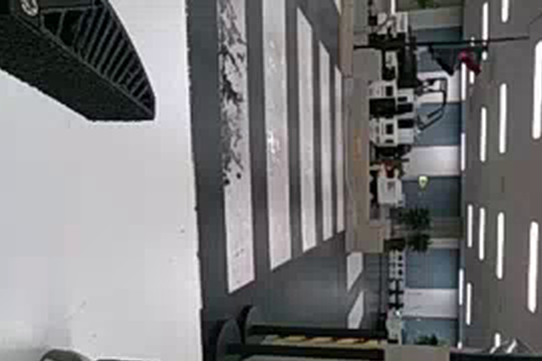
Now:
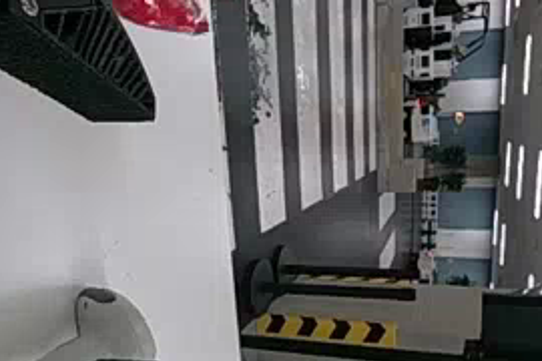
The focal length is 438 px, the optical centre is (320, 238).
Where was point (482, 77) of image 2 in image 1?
[443, 144]
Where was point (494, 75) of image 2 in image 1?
[454, 143]
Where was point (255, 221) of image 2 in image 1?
[223, 282]
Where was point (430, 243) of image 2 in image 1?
[398, 303]
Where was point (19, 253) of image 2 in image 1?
out of view
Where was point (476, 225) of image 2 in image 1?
[443, 285]
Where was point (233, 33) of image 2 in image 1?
[208, 99]
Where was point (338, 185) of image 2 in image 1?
[306, 245]
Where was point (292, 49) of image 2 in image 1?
[263, 115]
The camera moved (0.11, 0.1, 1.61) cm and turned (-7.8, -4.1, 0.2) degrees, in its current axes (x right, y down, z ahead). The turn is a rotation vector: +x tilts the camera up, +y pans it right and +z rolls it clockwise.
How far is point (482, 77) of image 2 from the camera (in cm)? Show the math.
Match in image 1: (443, 144)
Lens distortion: small
Corrected for the turn = (443, 144) rotated by (7.8, 4.1, -0.2) degrees = (483, 76)
Shift in x = 483 − 482 = 1 px, too small to triangulate
Depth by eye ≈ 1264.5 cm
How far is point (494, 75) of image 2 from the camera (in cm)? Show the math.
Match in image 1: (454, 143)
Lens distortion: small
Corrected for the turn = (454, 143) rotated by (7.8, 4.1, -0.2) degrees = (495, 74)
Shift in x = 495 − 494 = 1 px, too small to triangulate
Depth by eye ≈ 1253.1 cm
